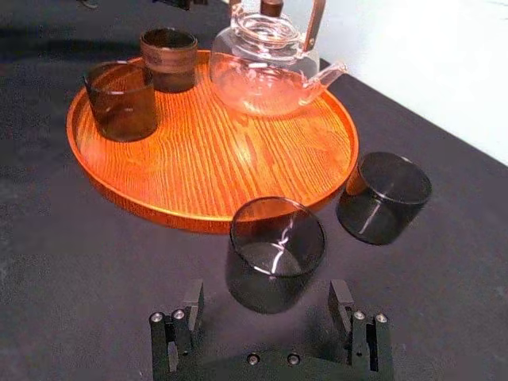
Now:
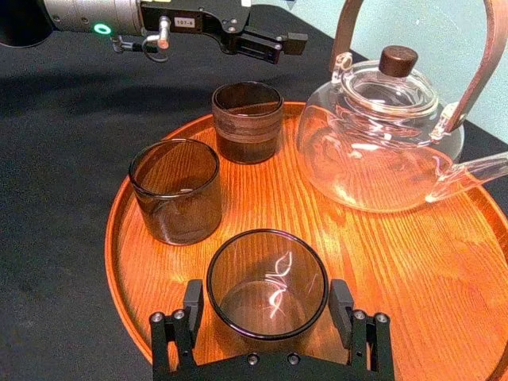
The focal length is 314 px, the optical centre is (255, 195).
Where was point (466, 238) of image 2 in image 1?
[327, 129]
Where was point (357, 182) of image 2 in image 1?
[254, 94]
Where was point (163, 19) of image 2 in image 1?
out of view
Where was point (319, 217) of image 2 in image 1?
[230, 122]
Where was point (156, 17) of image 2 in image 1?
out of view
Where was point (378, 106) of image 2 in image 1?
[263, 36]
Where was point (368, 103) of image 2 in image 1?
[257, 35]
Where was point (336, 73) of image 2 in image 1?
[233, 19]
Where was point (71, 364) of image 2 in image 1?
[59, 209]
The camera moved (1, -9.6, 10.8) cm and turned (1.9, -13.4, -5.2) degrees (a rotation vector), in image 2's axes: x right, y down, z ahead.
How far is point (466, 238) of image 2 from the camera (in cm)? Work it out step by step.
In image 1: (327, 129)
Lens distortion: small
Corrected for the turn = (327, 129) rotated by (-1.9, 13.4, 5.2) degrees = (415, 145)
Disparity in y = 145 − 238 = -93 px
Pixels from centre = 145 − 195 = -50 px
Depth = (focal length × move down − pixels from centre × move ahead) ÷ disparity = (314 × (-9.6) − (-50) × 10.8) ÷ (-93) = (-3014.4 − (-540)) ÷ (-93) = -2474.4 ÷ (-93) = 26.6 cm
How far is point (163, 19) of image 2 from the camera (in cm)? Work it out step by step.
In image 1: out of view, so can't triangulate
Estimated depth ≈ 28.5 cm
